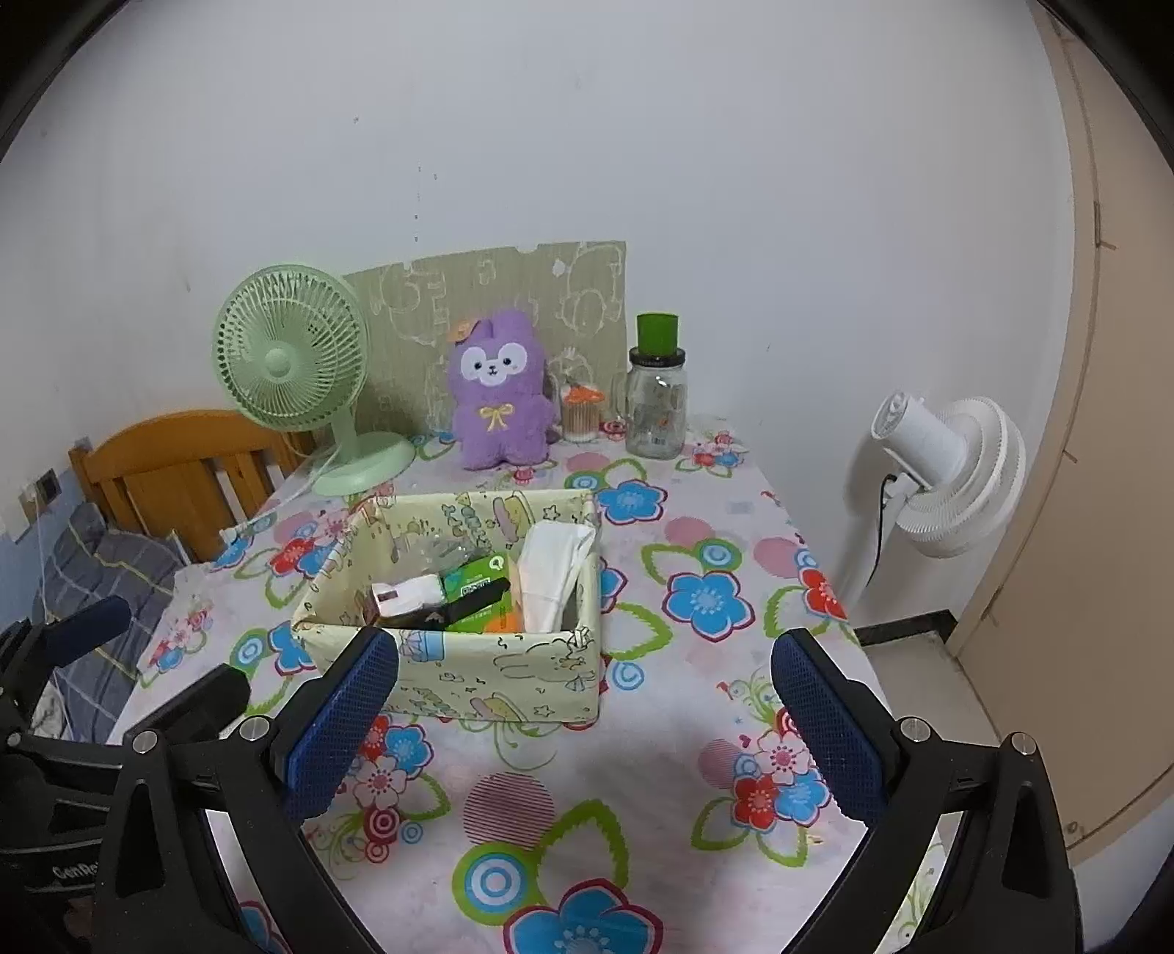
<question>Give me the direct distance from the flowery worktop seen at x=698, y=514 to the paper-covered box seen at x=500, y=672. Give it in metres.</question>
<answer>~0.310 metres.</answer>
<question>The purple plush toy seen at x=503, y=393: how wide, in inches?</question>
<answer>~5.0 inches.</answer>
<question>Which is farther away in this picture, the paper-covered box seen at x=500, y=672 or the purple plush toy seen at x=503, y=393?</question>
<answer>The purple plush toy.</answer>
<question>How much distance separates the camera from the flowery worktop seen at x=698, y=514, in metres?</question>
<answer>~0.488 metres.</answer>
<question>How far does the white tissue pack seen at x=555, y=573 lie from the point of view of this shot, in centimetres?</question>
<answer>~28.2 centimetres.</answer>
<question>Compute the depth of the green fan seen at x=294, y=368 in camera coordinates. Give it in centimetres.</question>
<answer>~42.5 centimetres.</answer>
